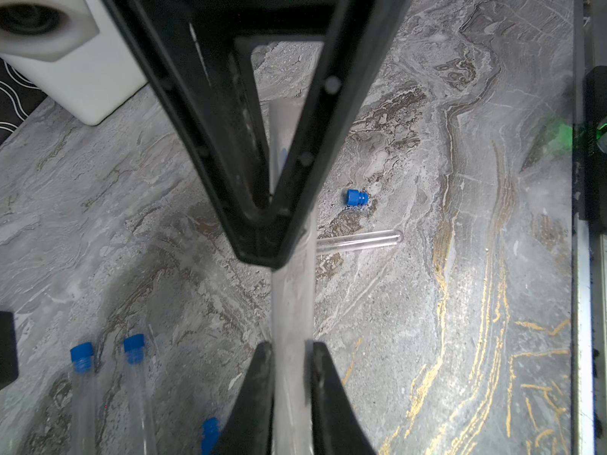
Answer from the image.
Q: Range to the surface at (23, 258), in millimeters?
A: 286 mm
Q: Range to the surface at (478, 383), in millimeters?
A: 208 mm
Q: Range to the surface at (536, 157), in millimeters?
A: 271 mm
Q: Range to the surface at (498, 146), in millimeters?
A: 279 mm
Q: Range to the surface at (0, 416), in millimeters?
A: 230 mm
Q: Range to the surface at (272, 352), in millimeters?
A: 88 mm
